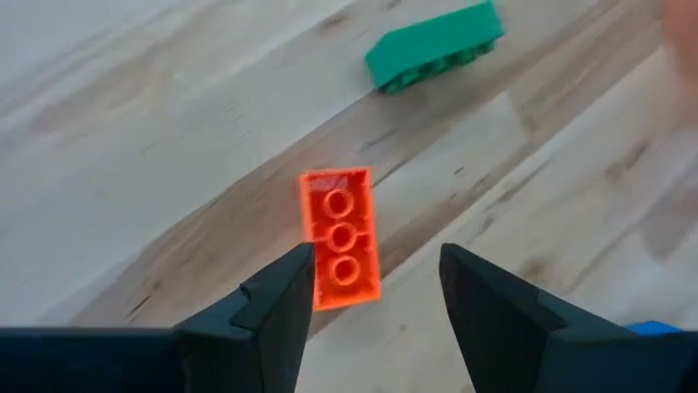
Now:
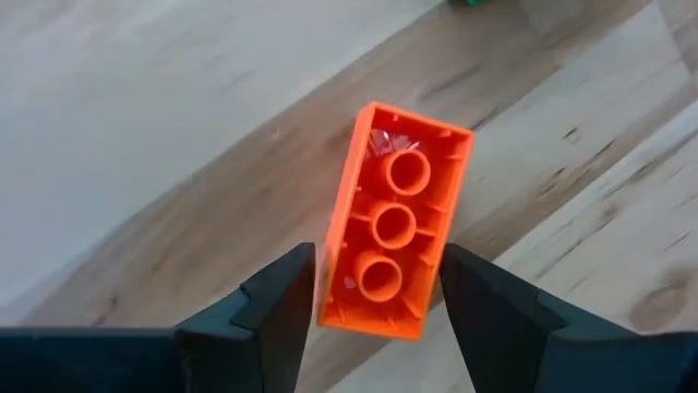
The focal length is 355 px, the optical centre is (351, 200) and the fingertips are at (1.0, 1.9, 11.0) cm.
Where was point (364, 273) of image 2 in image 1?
[334, 271]
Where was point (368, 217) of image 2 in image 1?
[325, 238]
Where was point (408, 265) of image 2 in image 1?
[360, 256]
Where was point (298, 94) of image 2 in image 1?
[279, 148]
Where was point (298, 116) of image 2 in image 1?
[279, 162]
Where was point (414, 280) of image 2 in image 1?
[366, 264]
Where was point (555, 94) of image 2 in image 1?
[447, 146]
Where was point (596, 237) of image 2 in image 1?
[481, 237]
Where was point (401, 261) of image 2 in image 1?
[355, 255]
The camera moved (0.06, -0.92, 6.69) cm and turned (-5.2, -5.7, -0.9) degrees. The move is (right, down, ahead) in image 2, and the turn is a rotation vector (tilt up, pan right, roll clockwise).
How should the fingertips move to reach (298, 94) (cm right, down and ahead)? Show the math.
Same point in image 1: (279, 148)
Lens distortion: small
With the camera's turn undone = (279, 148) rotated by (5.2, 5.7, 0.9) degrees = (315, 115)
Shift in y = 115 - 94 = 21 px
Pixels from centre = 115 - 200 = -85 px
Depth = (focal length * move down - pixels from centre * move ahead) / shift = (355 * (-0.92) - (-85) * 6.69) / 21 = (-326.6 - (-568.65)) / 21 = 242.05 / 21 = 11.5 cm
Right of the camera = (x - centre x) * depth / focal length = (298 - 351) * 11.5 / 355 = -1.7 cm
Down from the camera = (y - centre y) * depth / focal length = (94 - 200) * 11.5 / 355 = -3.4 cm
Offset = (right, down, depth) - fingertips = (-1.7, -3.4, 11.5) - (1.0, 1.9, 11.0) = (-2.7, -5.3, 0.5) cm
Between the fingers? no
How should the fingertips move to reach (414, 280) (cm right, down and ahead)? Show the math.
Same point in image 1: (366, 264)
Lens distortion: small
With the camera's turn undone = (366, 264) rotated by (5.2, 5.7, 0.9) degrees = (401, 232)
Shift in y = 232 - 280 = -48 px
Pixels from centre = 232 - 200 = 32 px
Depth = (focal length * move down - pixels from centre * move ahead) / shift = (355 * (-0.92) - 32 * 6.69) / (-48) = (-326.6 - 214.08) / (-48) = -540.68 / (-48) = 11.3 cm
Right of the camera = (x - centre x) * depth / focal length = (414 - 351) * 11.3 / 355 = 2.0 cm
Down from the camera = (y - centre y) * depth / focal length = (280 - 200) * 11.3 / 355 = 2.5 cm
Offset = (right, down, depth) - fingertips = (2.0, 2.5, 11.3) - (1.0, 1.9, 11.0) = (1.0, 0.6, 0.3) cm
Between the fingers? yes
